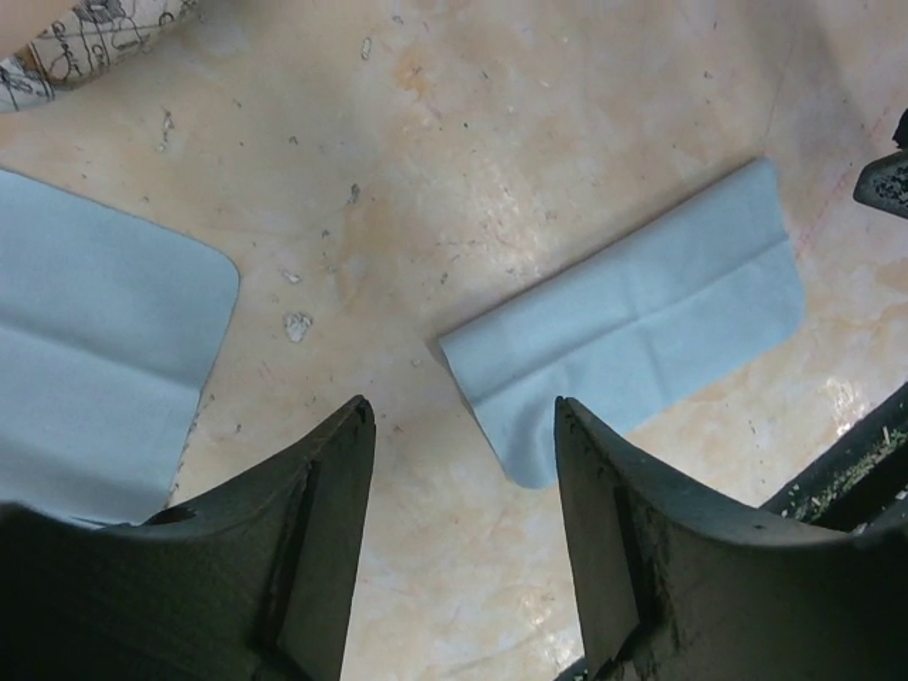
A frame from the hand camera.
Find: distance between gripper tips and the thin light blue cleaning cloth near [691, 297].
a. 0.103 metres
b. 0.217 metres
a
